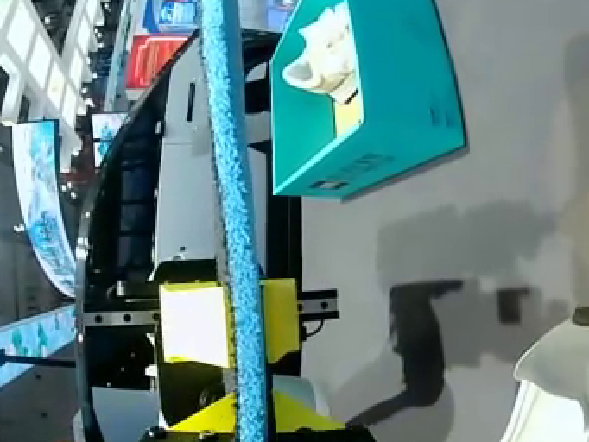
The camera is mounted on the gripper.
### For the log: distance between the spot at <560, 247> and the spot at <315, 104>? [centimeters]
approx. 57.6cm

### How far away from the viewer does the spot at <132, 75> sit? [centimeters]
approx. 647.9cm

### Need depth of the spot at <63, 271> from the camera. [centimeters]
approx. 601.7cm

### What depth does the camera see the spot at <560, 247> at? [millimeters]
approx. 262mm

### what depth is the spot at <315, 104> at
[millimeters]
approx. 739mm

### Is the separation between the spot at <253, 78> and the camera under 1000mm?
no

